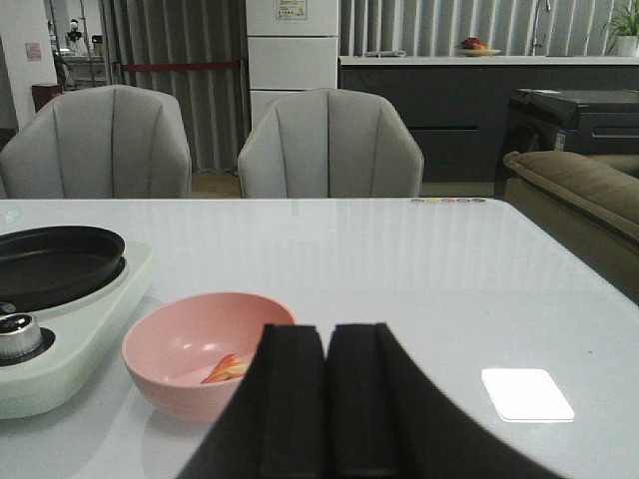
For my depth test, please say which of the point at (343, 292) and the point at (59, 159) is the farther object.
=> the point at (59, 159)
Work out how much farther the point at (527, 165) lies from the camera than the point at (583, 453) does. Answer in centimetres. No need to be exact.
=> roughly 127 cm
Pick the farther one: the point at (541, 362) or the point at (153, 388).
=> the point at (541, 362)
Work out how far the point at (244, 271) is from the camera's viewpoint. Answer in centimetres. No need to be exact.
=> roughly 62 cm
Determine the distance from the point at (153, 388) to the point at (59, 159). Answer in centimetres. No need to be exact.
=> roughly 118 cm
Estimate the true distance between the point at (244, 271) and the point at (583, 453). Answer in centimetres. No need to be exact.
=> roughly 41 cm
